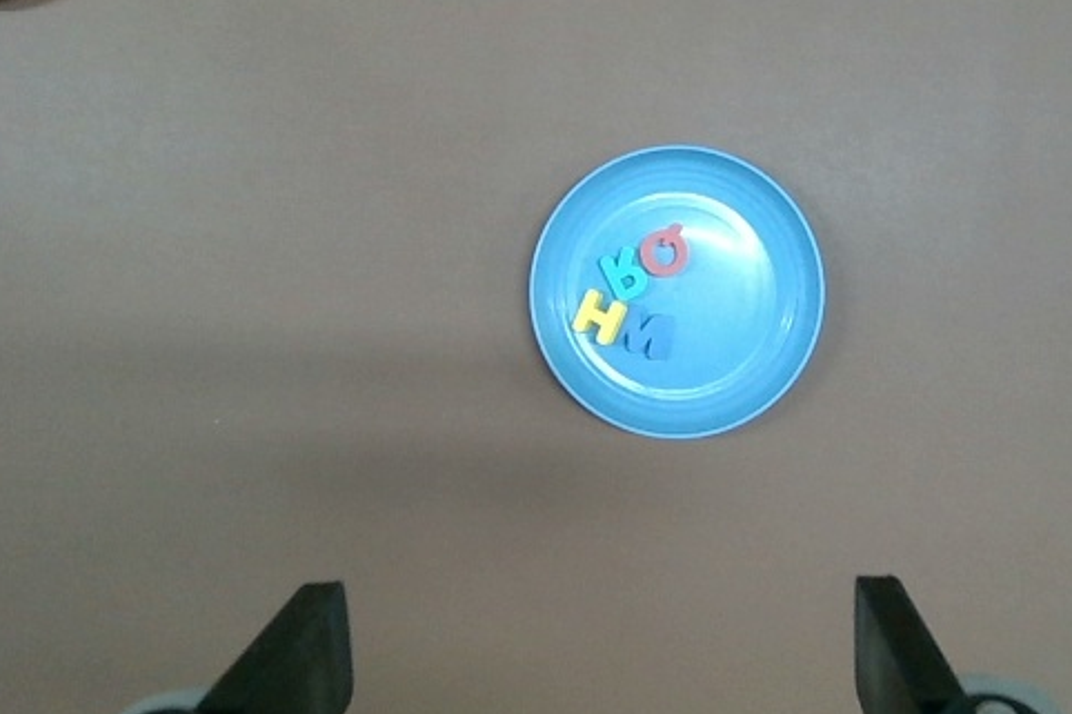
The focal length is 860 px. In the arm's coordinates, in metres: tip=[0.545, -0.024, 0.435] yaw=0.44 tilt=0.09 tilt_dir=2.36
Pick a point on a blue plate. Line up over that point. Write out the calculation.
Blue plate: pixel (679, 274)
Going straight down, the gripper lands at: (659, 345)
Gap right in the picture ≈ 0.014 m
Gap up in the picture ≈ 0.048 m
Picture right, in the arm's axes = (cos(yaw), sin(yaw)) = (cos(0.44), sin(0.44)) = (0.905, 0.426)
Picture up, in the arm's axes = (-sin(yaw), cos(yaw)) = (-0.426, 0.905)
Move = gap right × picture right + gap up × picture up = 0.014 × (0.905, 0.426) + 0.048 × (-0.426, 0.905) = (-0.008, 0.049) m
Goal = tip + move = (0.545, -0.024) + (-0.008, 0.049) = (0.537, 0.025) m
Length of the move = √((-0.008)² + 0.049²) = 0.050 m
Lined up before moving (within 0.02 m)? 0.050 ≥ 0.02, so no
